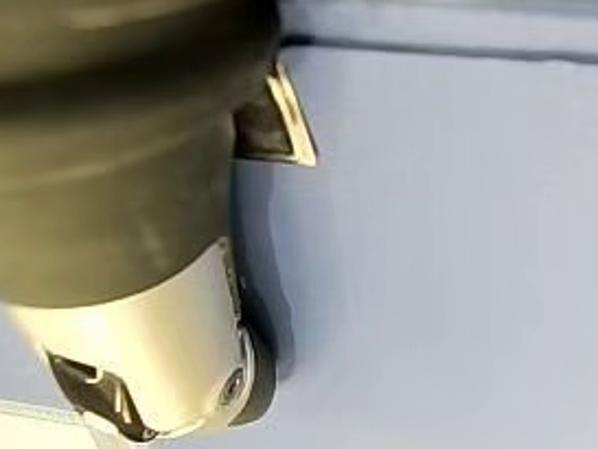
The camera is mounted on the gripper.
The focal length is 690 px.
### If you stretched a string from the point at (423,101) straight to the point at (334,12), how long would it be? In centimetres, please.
about 1.4 cm

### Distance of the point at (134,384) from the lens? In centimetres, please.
about 9.3 cm

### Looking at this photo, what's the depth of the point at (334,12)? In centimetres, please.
about 7.2 cm

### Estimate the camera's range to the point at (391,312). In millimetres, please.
about 93 mm

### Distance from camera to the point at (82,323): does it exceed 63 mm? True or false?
true

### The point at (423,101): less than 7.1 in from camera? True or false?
true

